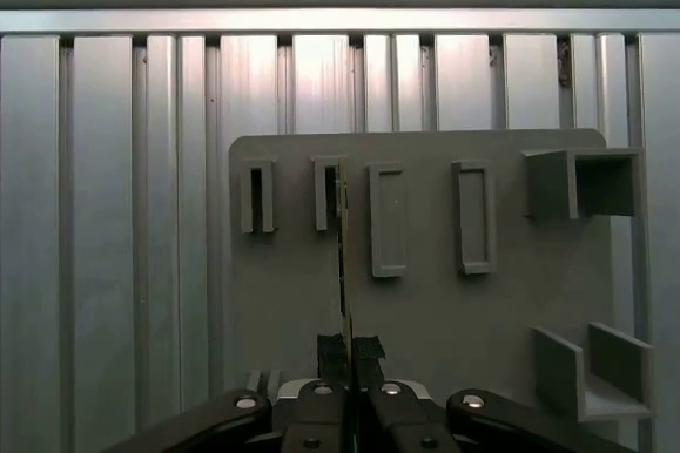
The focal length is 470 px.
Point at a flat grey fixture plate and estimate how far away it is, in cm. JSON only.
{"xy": [437, 324], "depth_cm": 25.0}
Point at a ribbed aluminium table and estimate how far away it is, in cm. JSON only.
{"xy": [96, 242], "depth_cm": 25.1}
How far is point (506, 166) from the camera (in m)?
0.254
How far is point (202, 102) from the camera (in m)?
0.257
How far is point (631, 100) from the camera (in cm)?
26.9
